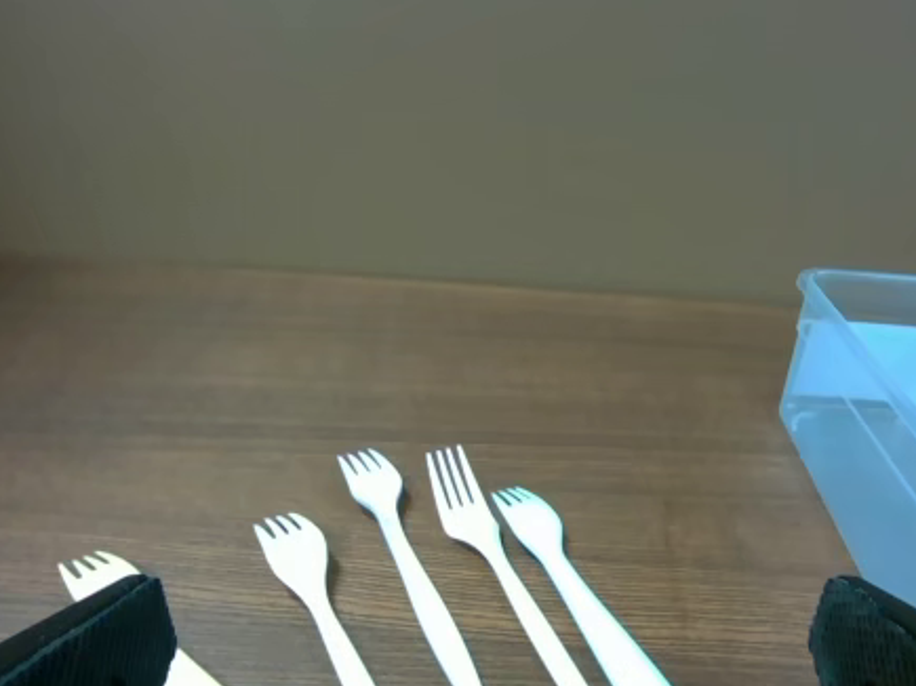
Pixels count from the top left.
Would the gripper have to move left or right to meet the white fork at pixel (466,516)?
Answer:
The white fork at pixel (466,516)? left.
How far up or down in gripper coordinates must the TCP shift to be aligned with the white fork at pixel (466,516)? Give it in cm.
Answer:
Shift 15.2 centimetres down.
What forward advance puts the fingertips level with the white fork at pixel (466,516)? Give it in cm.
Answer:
That'd be 21.3 centimetres.
